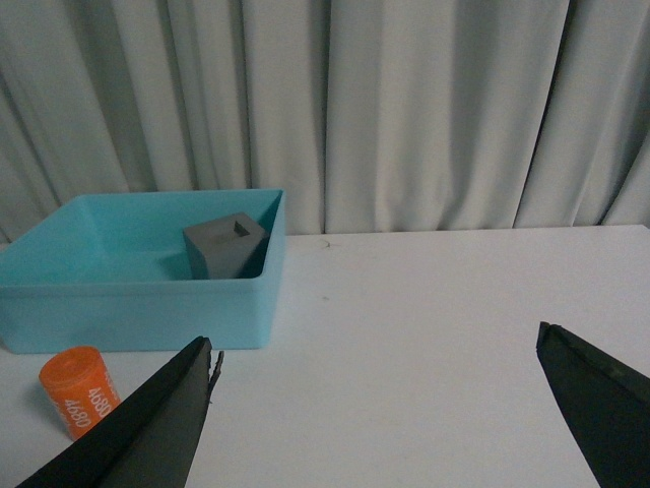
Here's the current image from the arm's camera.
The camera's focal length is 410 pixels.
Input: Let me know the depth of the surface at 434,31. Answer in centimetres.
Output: Around 51.8 cm
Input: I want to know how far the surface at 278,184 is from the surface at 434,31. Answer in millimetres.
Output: Around 305 mm
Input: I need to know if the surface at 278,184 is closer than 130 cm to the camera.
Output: Yes
